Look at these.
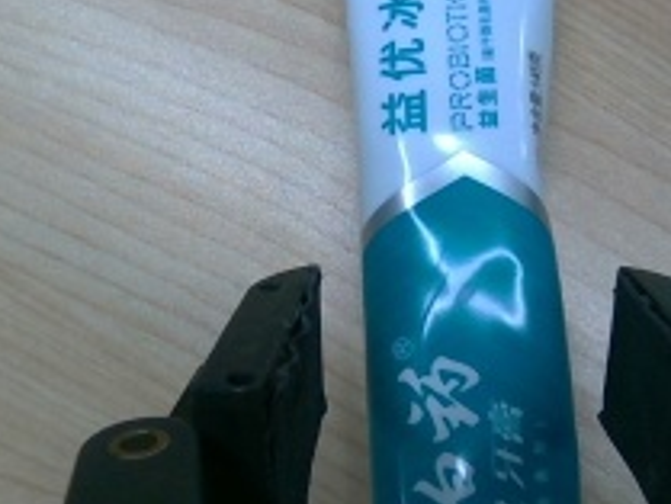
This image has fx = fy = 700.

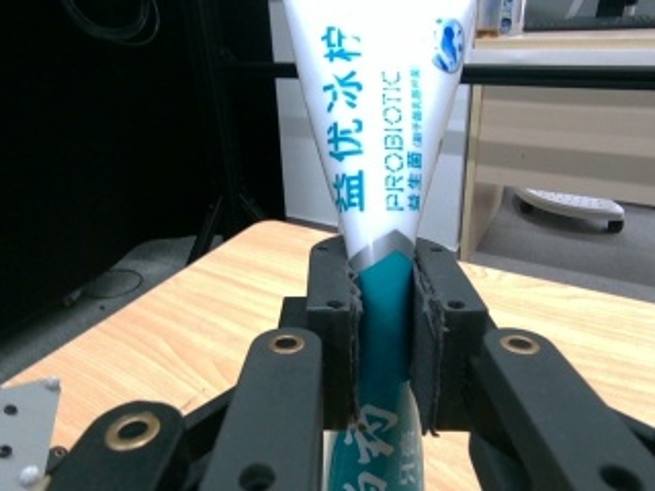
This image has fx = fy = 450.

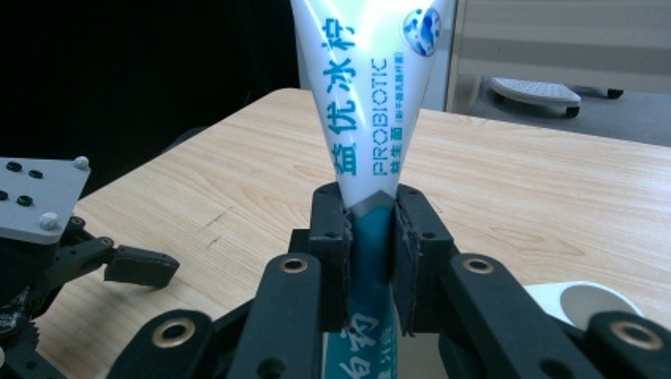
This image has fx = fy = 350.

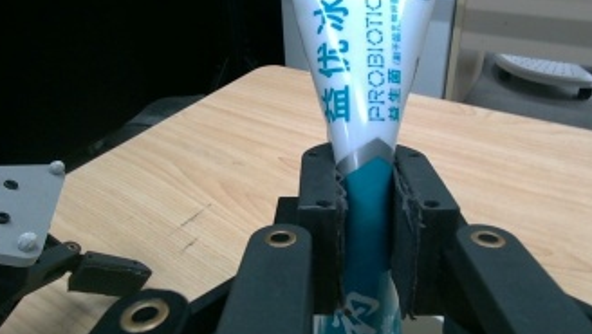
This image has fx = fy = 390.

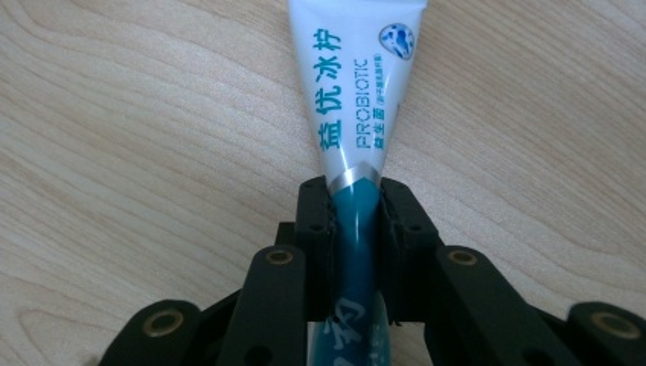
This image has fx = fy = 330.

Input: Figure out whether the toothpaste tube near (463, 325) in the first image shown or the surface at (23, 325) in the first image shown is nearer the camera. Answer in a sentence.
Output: Looking at the surface at (23, 325) in the first image shown and the toothpaste tube near (463, 325) in the first image shown, the camera sits closer to the toothpaste tube near (463, 325) in the first image shown.
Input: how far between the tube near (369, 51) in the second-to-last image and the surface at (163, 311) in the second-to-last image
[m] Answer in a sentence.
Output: The distance from the tube near (369, 51) in the second-to-last image to the surface at (163, 311) in the second-to-last image is 0.063 meters.
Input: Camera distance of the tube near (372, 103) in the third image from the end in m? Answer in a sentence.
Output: The distance from the camera to the tube near (372, 103) in the third image from the end comes out to 0.081 meters.
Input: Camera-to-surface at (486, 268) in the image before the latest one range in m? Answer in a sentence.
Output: From where the picture was taken, the surface at (486, 268) in the image before the latest one is about 0.060 meters away.
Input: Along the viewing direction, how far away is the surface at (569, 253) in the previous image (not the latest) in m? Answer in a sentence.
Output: The surface at (569, 253) in the previous image (not the latest) lies at roughly 0.249 meters from the camera.
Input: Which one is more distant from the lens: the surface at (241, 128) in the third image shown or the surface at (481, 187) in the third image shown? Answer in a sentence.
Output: Seen from the camera, of the surface at (241, 128) in the third image shown and the surface at (481, 187) in the third image shown the further one is the surface at (241, 128) in the third image shown.
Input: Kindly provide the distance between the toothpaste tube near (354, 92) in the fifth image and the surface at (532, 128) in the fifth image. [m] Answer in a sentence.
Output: The direct distance between the toothpaste tube near (354, 92) in the fifth image and the surface at (532, 128) in the fifth image works out to 0.076 meters.
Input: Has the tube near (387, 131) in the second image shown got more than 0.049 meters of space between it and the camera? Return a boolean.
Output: true
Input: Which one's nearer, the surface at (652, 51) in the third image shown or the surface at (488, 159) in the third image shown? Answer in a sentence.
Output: Checking the surface at (652, 51) in the third image shown against the surface at (488, 159) in the third image shown, the one with less depth is the surface at (488, 159) in the third image shown.
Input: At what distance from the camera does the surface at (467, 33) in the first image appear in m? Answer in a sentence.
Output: The depth of the surface at (467, 33) in the first image is 0.122 meters.
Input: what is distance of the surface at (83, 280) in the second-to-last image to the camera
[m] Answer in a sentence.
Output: The distance between the lens and the surface at (83, 280) in the second-to-last image is 0.238 meters.
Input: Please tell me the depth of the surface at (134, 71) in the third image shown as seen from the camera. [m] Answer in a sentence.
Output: From the look of it, the surface at (134, 71) in the third image shown is 1.223 meters from the camera.
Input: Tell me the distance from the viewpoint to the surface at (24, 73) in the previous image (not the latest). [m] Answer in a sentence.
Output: The estimated depth of the surface at (24, 73) in the previous image (not the latest) from the camera is 1.144 meters.
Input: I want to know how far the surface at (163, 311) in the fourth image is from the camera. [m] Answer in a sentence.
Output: Seen from the camera, the surface at (163, 311) in the fourth image lies at a depth of 0.059 meters.
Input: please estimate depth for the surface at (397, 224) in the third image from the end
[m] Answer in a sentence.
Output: The surface at (397, 224) in the third image from the end is at a depth of 0.086 meters.
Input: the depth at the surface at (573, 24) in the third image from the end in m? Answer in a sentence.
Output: The z-distance from the camera to the surface at (573, 24) in the third image from the end is 1.054 meters.
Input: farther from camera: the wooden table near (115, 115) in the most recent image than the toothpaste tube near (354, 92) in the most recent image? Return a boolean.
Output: true
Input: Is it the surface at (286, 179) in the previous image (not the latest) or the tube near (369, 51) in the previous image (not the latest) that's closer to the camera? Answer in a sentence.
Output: Checking the surface at (286, 179) in the previous image (not the latest) against the tube near (369, 51) in the previous image (not the latest), the one with less depth is the tube near (369, 51) in the previous image (not the latest).
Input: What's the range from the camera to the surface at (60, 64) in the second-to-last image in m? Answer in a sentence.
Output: The surface at (60, 64) in the second-to-last image lies at roughly 1.216 meters from the camera.
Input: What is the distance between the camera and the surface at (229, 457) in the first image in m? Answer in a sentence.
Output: Looking through the camera, the surface at (229, 457) in the first image is about 0.071 meters away.
